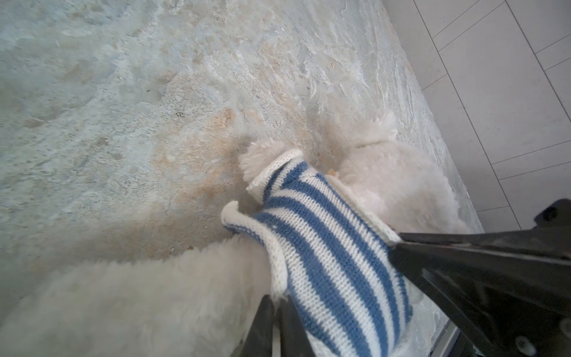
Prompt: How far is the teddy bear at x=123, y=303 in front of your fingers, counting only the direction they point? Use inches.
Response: 0.7

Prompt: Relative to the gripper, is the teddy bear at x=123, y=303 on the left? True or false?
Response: true

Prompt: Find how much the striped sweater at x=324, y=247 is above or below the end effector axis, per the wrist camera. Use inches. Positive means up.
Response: 0.6

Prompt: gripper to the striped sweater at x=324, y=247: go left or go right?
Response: right

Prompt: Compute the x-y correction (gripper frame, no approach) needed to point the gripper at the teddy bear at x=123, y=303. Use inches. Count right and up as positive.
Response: (-3.5, -0.8)

